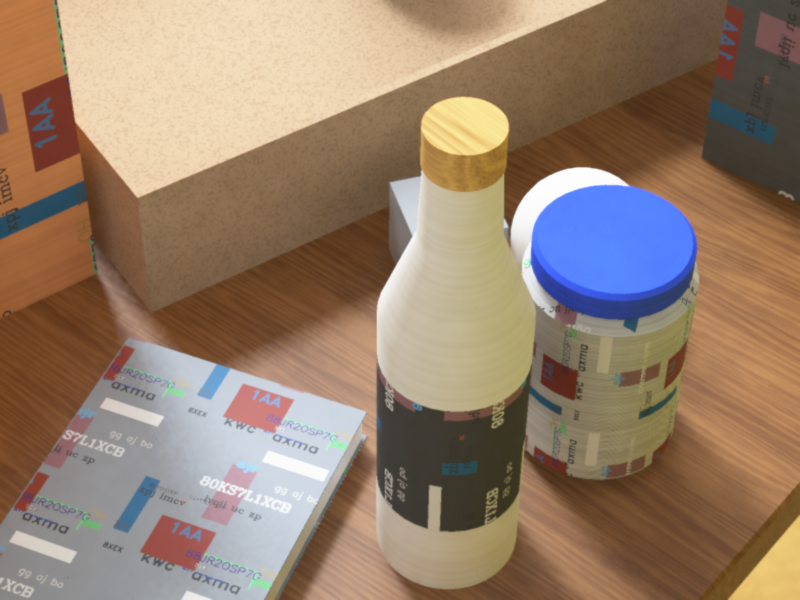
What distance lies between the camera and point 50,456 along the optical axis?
831mm

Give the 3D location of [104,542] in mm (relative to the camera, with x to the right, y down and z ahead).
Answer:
(-123, 101, 800)

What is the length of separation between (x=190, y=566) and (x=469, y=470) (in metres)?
0.128

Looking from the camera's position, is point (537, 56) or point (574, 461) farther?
point (537, 56)

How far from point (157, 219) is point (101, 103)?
0.523 feet

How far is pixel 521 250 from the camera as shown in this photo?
2.915 feet

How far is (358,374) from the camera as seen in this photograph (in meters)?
0.888

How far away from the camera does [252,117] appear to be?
3.302 feet

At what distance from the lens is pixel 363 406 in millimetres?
875

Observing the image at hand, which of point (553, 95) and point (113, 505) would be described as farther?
point (553, 95)

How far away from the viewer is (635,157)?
3.256ft

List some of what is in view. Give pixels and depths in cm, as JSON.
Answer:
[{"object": "bottle", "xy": [454, 363], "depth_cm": 70.5}]

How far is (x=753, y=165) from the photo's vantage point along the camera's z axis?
0.973m

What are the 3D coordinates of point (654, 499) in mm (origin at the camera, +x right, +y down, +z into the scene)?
(111, 87, 840)

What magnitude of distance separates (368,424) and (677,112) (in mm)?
269

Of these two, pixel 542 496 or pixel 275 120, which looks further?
pixel 275 120

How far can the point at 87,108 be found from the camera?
1.010 metres

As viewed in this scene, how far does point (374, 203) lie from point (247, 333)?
0.101m
